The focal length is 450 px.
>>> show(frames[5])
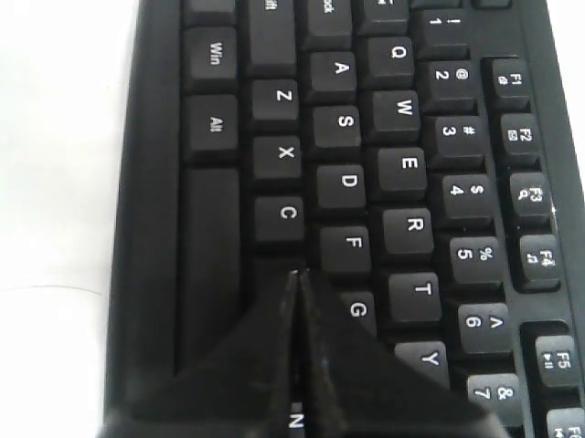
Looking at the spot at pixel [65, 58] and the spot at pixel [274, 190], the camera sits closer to the spot at pixel [274, 190].
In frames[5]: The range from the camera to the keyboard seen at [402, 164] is one hundred thirty-six millimetres.
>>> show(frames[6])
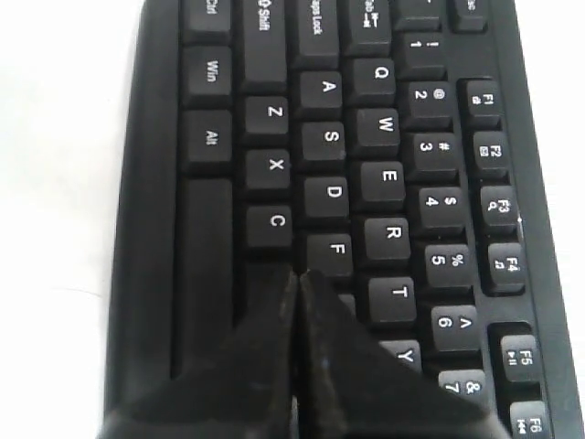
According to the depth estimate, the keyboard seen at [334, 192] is one hundred forty-six millimetres from the camera.
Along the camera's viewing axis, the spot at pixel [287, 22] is one hundred sixty millimetres out.
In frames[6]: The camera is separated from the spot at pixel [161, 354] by one hundred thirty-four millimetres.
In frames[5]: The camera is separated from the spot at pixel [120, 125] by one hundred fifty-five millimetres.
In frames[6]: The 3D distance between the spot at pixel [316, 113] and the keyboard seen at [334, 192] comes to twenty-nine millimetres.
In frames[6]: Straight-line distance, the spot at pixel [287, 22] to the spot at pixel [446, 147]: seventy-one millimetres.
